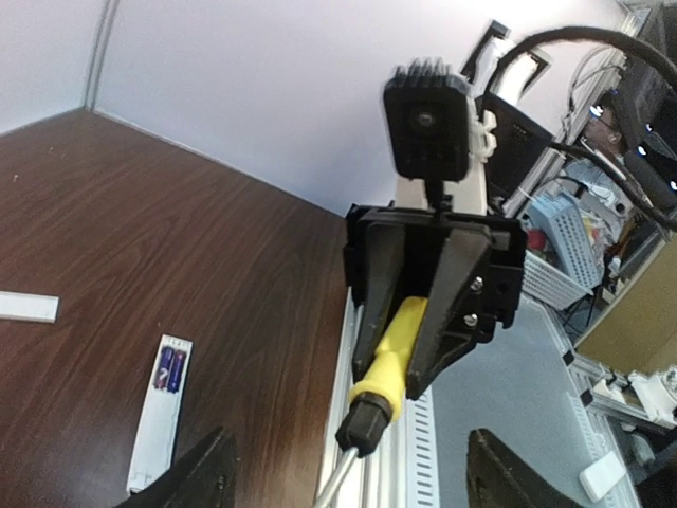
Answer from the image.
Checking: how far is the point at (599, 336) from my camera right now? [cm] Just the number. 237.0
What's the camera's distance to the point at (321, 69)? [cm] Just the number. 61.2
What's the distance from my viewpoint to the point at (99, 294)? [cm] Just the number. 31.3
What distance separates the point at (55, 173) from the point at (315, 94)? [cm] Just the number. 49.0
